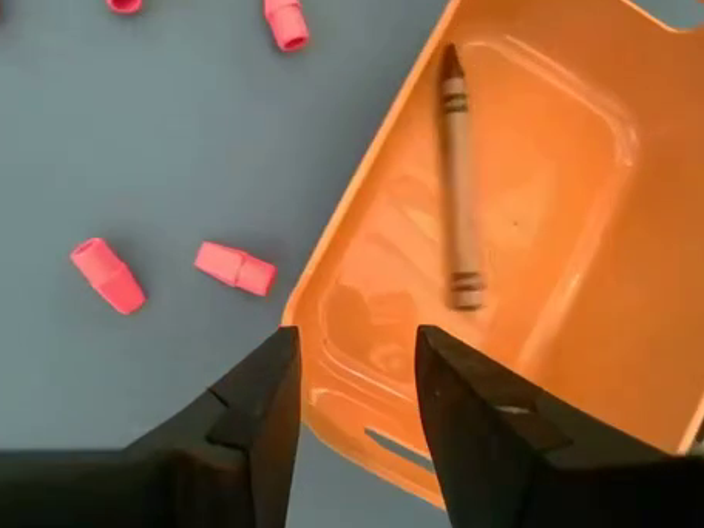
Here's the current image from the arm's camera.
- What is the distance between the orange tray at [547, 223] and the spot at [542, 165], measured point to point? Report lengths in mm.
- 20 mm
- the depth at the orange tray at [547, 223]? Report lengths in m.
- 0.185 m
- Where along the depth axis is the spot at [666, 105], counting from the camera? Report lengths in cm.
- 17.6 cm
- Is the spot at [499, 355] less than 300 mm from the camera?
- Yes
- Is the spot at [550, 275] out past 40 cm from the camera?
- No
